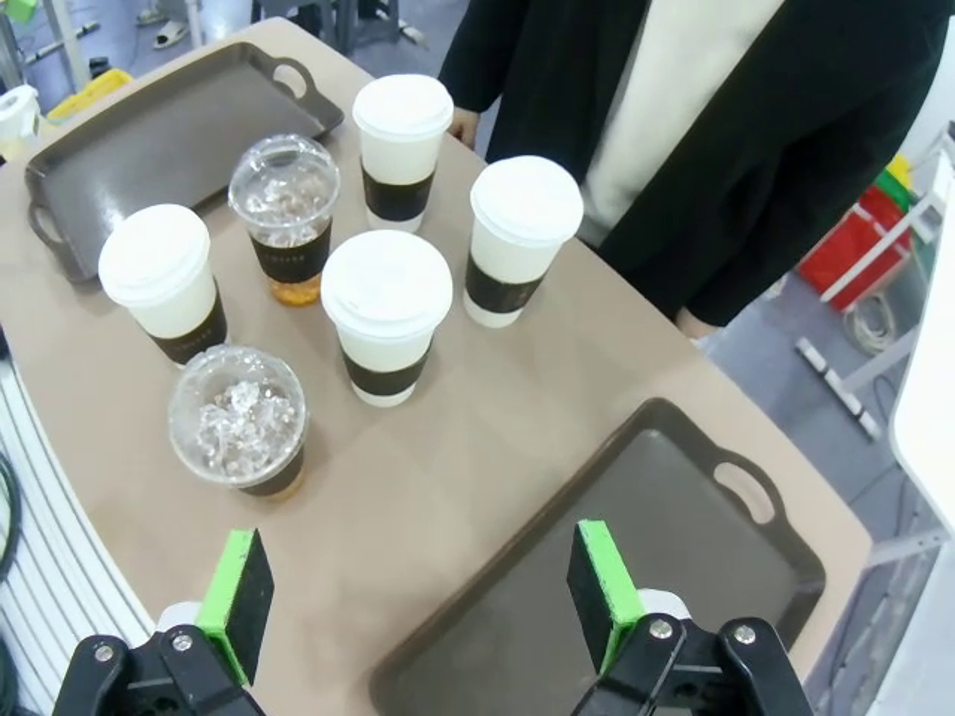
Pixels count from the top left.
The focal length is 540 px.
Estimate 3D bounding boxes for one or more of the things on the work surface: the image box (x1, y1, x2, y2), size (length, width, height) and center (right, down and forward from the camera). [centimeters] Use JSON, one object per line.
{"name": "clear plastic iced cup", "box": [169, 346, 309, 500], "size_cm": [8.8, 8.4, 16.9], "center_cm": [-15.9, 6.5, 36.7]}

